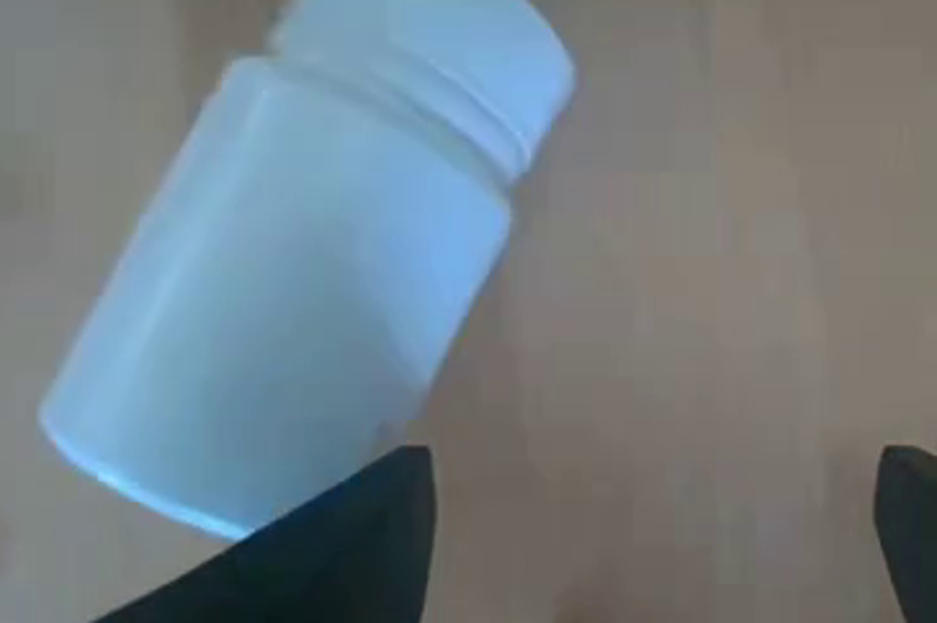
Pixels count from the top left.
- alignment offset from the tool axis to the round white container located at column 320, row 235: left 40 mm, up 35 mm
